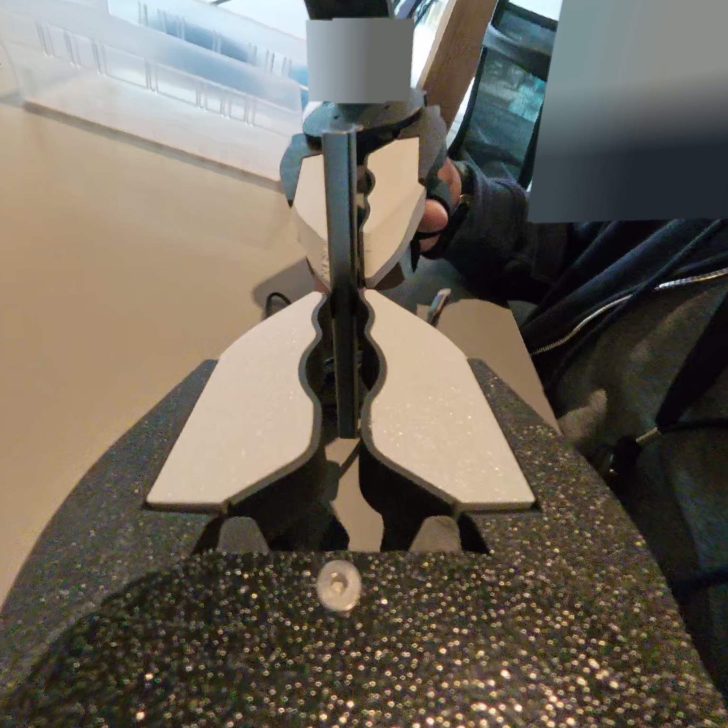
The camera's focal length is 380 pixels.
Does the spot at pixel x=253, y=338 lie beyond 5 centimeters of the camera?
yep
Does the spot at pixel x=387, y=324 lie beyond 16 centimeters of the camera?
nope
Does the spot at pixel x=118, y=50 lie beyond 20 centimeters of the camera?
yep
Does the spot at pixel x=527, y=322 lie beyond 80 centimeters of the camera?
nope
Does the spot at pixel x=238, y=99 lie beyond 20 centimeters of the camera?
yep
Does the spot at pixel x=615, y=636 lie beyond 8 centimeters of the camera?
nope
